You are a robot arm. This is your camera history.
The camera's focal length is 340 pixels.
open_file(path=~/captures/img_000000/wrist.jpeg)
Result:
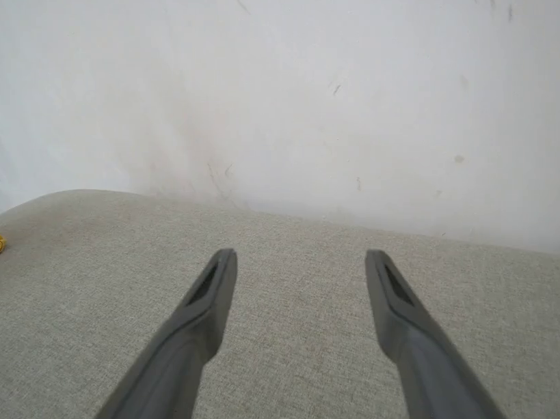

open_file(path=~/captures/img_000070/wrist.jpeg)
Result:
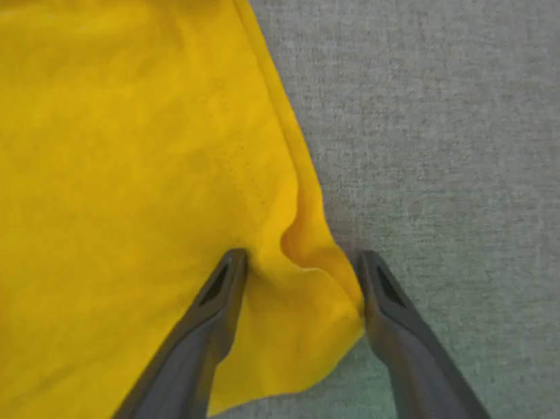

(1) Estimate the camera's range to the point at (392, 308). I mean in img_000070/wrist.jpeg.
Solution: Around 3.0 inches
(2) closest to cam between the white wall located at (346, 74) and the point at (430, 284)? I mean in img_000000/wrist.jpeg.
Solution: The point at (430, 284)
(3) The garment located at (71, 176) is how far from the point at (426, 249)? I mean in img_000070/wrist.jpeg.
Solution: Around 4.1 inches
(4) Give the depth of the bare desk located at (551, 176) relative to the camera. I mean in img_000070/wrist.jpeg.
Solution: Around 4.1 inches
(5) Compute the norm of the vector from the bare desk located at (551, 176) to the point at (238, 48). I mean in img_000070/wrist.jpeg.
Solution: Around 4.2 inches
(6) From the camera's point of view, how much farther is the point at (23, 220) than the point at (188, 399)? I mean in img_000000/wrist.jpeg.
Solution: Around 16.2 inches
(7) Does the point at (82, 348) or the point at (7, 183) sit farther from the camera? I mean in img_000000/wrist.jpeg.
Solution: The point at (7, 183)
